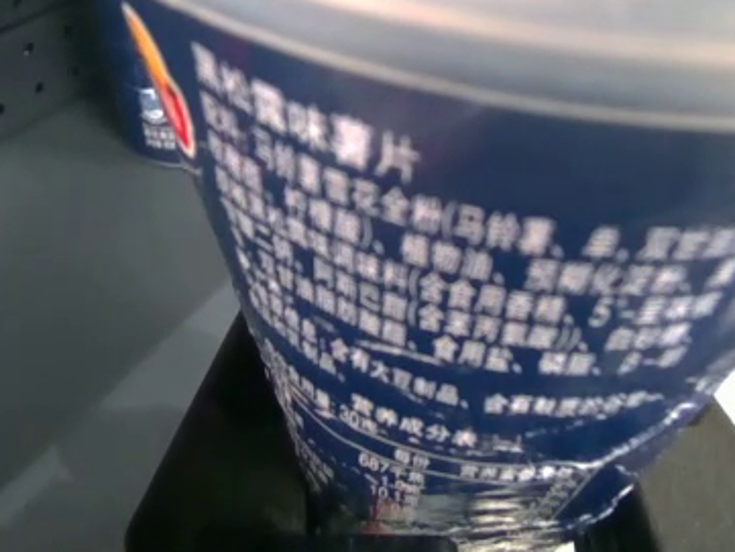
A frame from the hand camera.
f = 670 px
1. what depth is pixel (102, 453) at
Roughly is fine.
about 232 mm
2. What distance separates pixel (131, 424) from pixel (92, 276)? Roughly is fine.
about 85 mm
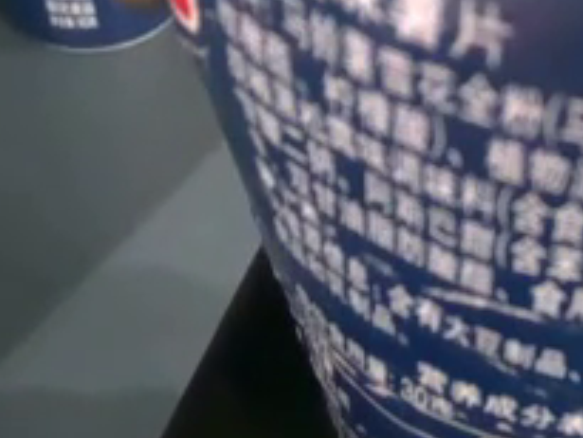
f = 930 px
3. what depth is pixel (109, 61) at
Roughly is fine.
about 350 mm
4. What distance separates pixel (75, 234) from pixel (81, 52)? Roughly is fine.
about 86 mm
